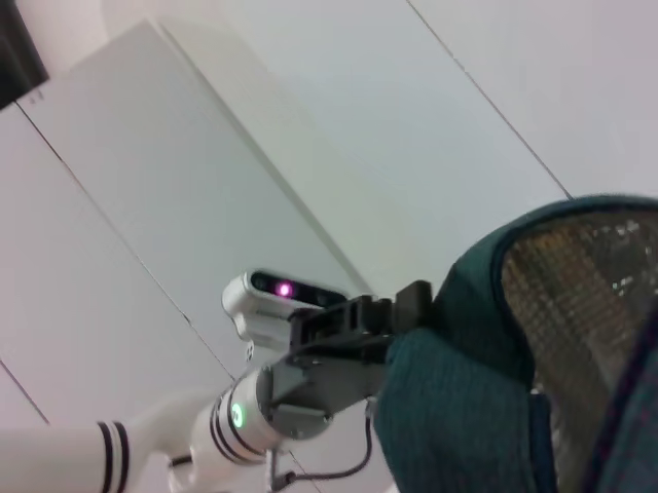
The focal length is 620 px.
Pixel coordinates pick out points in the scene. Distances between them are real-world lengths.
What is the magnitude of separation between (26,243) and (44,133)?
0.262 m

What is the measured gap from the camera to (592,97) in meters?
0.561

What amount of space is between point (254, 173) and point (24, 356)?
2.138ft

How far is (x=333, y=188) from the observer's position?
1.172 meters

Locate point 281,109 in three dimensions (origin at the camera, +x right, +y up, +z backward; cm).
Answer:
(-10.6, 27.1, -120.5)

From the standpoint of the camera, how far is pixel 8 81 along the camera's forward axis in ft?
12.544

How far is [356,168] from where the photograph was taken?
3.330ft

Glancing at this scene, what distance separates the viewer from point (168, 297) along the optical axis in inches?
55.55

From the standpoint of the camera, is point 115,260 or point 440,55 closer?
point 440,55

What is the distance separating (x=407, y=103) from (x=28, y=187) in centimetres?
102.8

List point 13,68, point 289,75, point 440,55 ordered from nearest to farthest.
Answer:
1. point 440,55
2. point 289,75
3. point 13,68

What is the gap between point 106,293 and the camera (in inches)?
55.53

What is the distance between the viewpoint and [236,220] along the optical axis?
1438mm

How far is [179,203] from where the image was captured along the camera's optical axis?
144.2 centimetres

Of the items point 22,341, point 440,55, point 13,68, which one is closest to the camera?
point 440,55

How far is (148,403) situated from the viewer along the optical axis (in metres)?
1.378

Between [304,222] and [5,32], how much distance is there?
8.599 feet

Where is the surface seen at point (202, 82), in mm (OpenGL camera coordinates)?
(-316, 395, -1479)

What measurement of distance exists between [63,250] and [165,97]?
42.4 cm

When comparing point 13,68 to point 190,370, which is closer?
point 190,370

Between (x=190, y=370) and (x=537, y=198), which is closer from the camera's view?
(x=537, y=198)

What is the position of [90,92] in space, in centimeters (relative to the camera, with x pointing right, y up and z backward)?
(-57.4, 36.8, -147.2)

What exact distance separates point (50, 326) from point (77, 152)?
401mm
